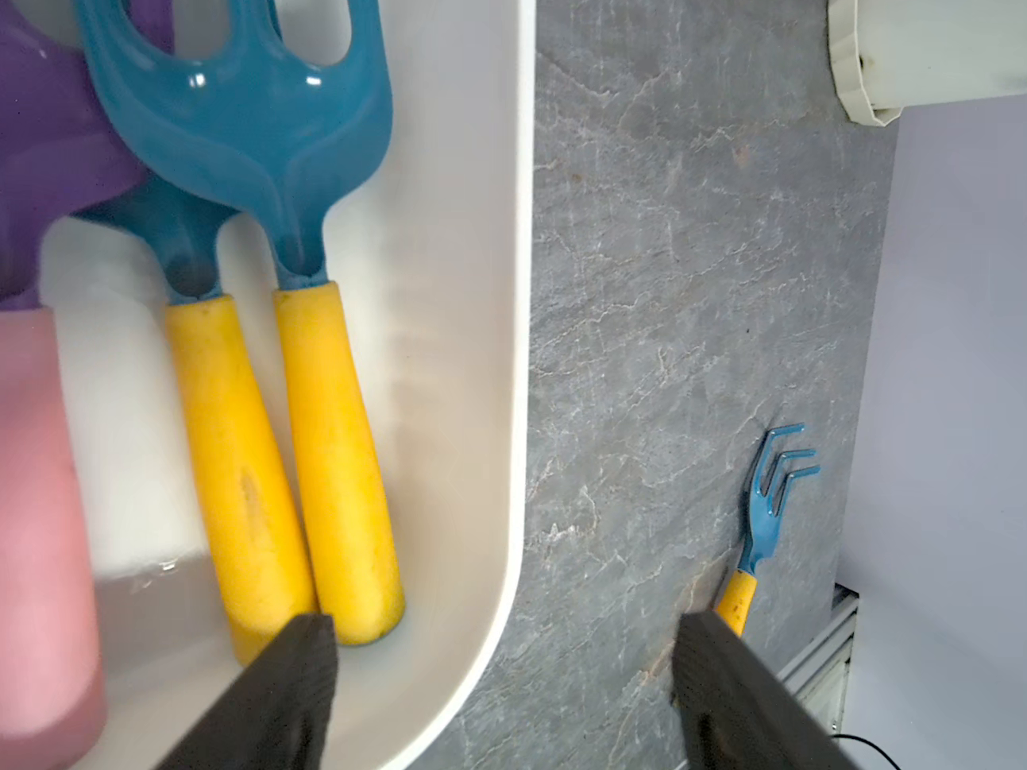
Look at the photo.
width of the yellow handle at <349, 529>, in inches? Say it as you would aloud.
One inch.
how far away is the yellow handle at <349, 529> from the camera in this shot
I need it in inches. Say it as you would aloud.
Six inches.
Give the true size of the yellow handle at <349, 529> along its longest axis. I need it in inches. Say it as you would aloud.
Four inches.
